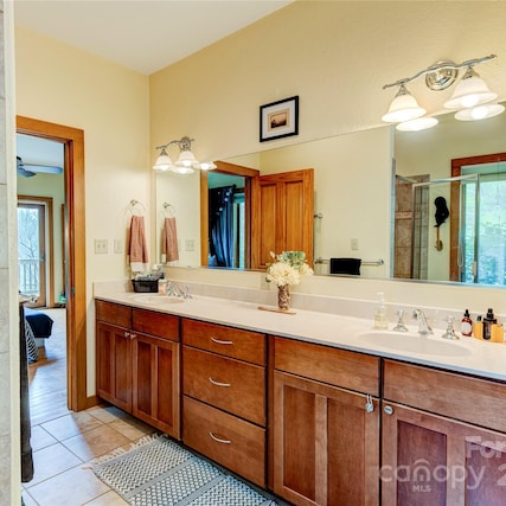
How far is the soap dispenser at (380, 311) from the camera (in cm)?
182.1
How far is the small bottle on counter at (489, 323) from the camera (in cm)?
156.2
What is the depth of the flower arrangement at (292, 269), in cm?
219.9
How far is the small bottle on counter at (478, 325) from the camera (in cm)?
159.0
